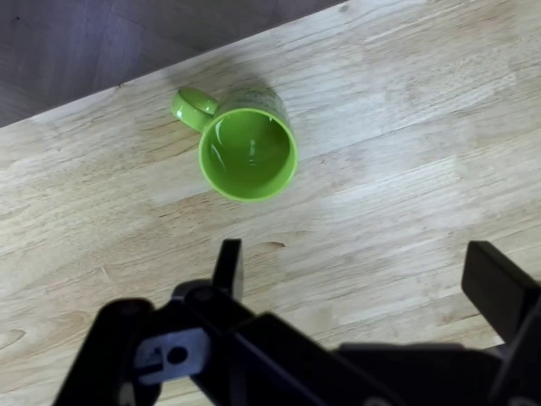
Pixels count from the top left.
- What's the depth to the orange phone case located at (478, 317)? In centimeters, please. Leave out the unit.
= not in frame
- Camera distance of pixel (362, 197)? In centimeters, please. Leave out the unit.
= 48.2
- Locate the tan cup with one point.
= tan cup not found
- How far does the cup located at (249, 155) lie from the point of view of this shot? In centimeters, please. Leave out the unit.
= 43.4
